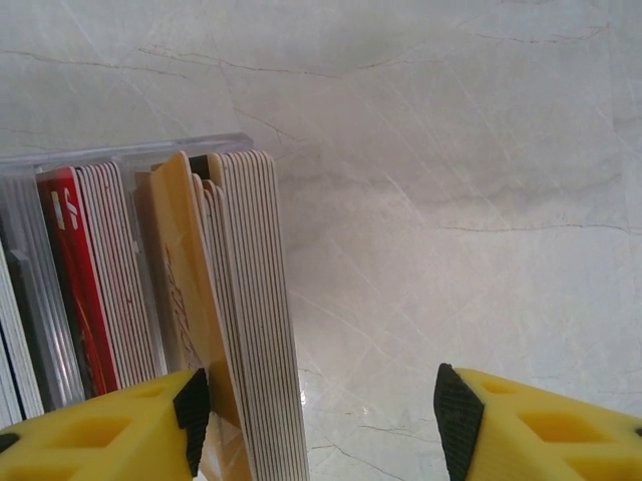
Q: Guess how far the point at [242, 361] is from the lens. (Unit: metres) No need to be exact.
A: about 0.08 metres
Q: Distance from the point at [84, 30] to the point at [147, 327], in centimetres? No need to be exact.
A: about 11 centimetres
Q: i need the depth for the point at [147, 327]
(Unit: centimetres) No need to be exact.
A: about 10 centimetres
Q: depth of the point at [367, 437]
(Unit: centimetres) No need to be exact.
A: about 18 centimetres
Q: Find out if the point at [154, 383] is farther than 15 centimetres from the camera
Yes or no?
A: no
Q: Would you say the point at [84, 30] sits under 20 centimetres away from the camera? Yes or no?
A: yes
